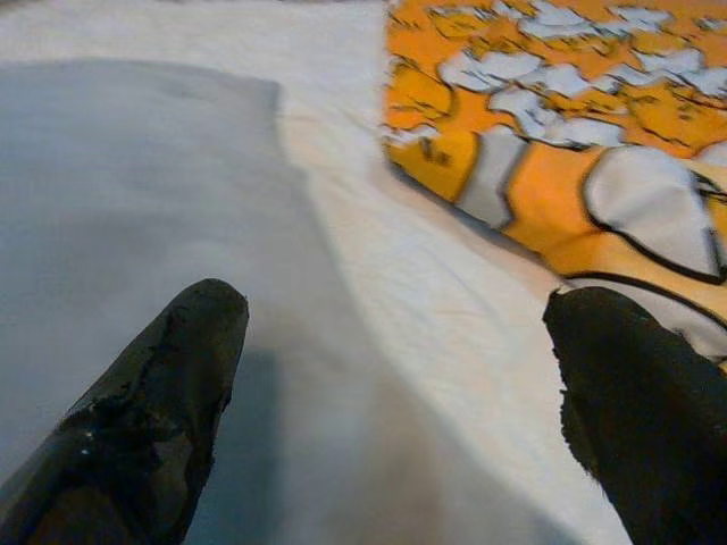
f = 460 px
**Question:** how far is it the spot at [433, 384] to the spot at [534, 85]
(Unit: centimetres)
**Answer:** 48.1 centimetres.

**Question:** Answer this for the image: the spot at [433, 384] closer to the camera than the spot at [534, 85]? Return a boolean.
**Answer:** True

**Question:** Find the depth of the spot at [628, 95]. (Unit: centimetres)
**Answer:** 58.4 centimetres.

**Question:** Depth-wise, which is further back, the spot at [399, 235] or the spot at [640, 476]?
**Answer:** The spot at [399, 235].

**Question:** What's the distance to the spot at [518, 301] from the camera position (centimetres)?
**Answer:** 33.3 centimetres.

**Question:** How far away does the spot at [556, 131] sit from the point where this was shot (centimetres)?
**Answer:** 50.0 centimetres.

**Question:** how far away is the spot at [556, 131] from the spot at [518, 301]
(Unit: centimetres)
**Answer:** 26.0 centimetres.

